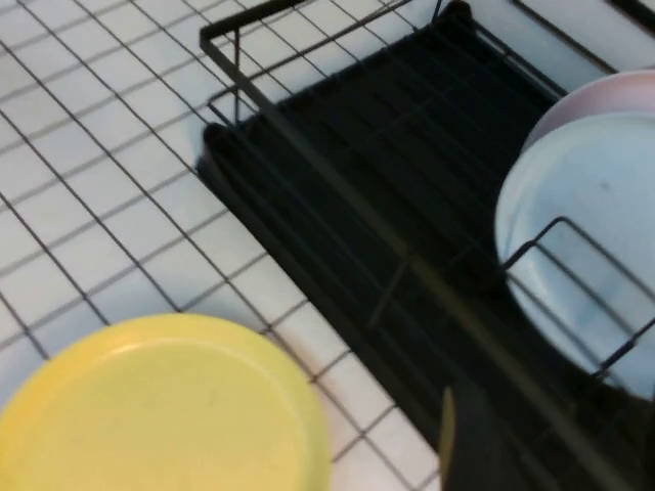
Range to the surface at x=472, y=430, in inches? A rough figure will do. Approximately 4 in
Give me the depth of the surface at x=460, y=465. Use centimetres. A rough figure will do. Approximately 8 cm
